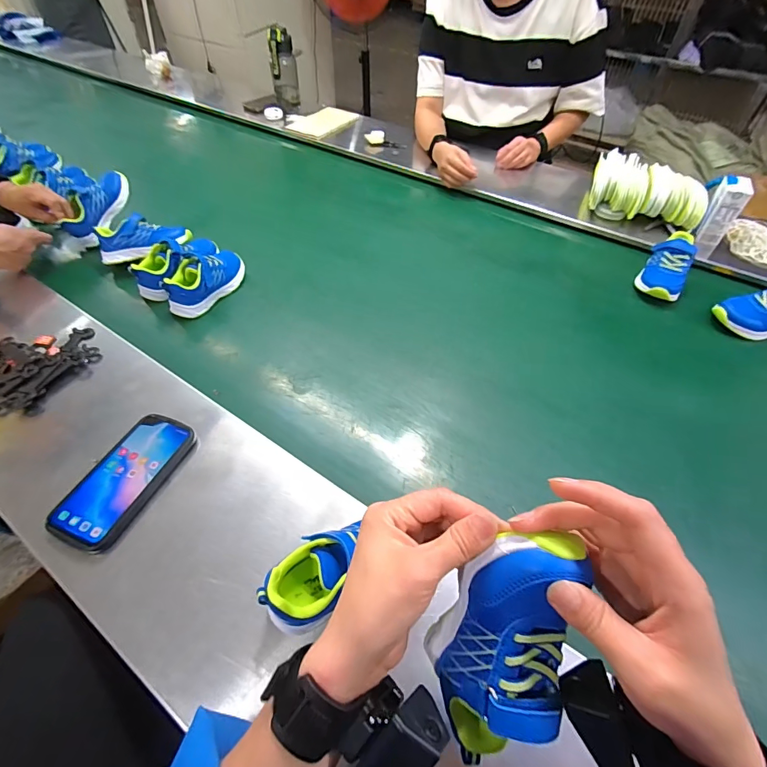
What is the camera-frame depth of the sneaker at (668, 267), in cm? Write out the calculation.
Edges: (685, 231), (652, 298)
True size across the view ≈ 13.8 cm
Apparent size = √((685 − 652)² + (298 − 231)²) = 75 px
Focal length ≈ 400 px
Depth = focal length × true size ÷ apparent size = 400 × 13.8 ÷ 75 = 73.6 cm
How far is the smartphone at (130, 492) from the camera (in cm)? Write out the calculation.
Edges: (176, 421), (68, 544)
True size across the view ≈ 19.1 cm
Apparent size = √((176 − 68)² + (544 − 421)²) = 164 px
Depth = focal length × true size ÷ apparent size = 400 × 19.1 ÷ 164 = 46.6 cm
